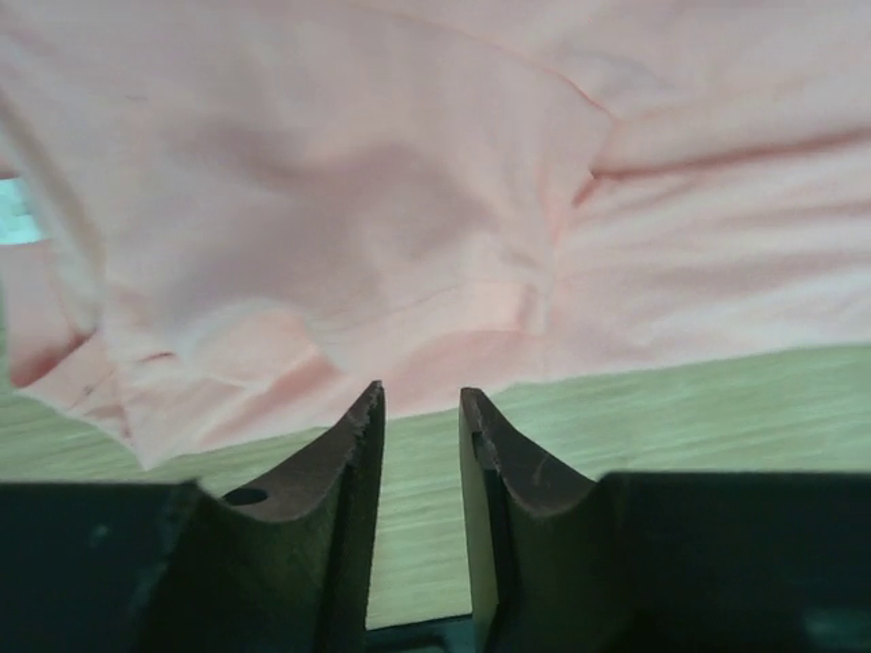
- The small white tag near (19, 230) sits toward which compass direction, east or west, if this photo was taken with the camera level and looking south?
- east
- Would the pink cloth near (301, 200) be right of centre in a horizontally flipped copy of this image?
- yes
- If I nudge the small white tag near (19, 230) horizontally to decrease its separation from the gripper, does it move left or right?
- right
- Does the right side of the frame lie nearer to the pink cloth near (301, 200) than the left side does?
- no
